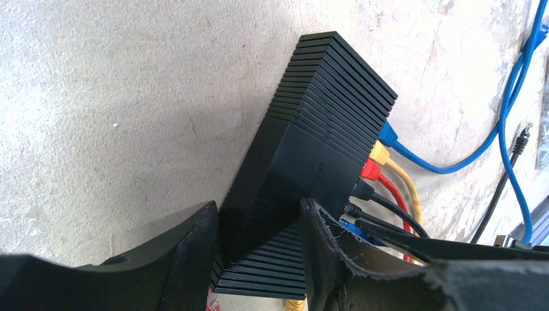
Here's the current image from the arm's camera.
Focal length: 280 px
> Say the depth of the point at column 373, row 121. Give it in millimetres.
Approximately 165mm
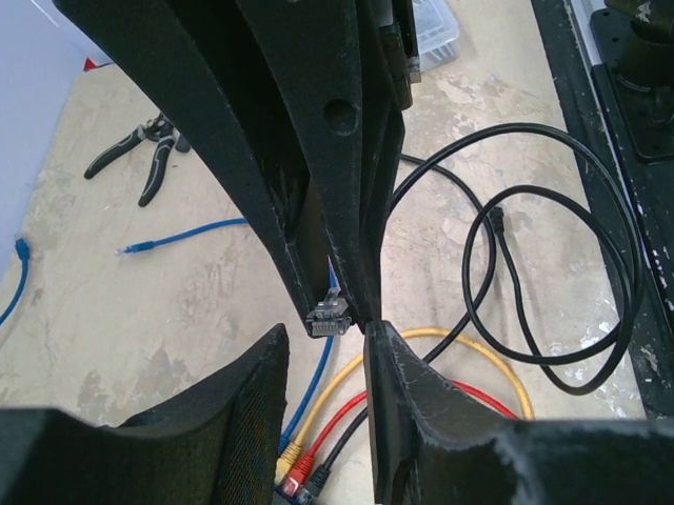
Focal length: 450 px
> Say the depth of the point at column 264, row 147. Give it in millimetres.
Approximately 118mm
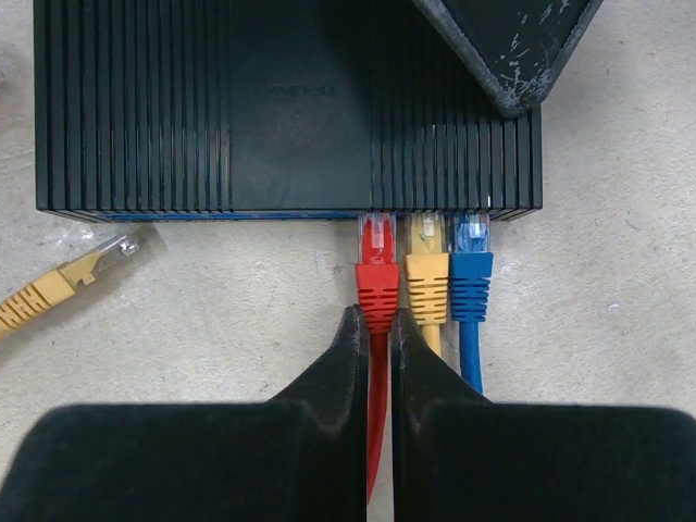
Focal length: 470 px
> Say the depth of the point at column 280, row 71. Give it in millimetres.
Approximately 132mm
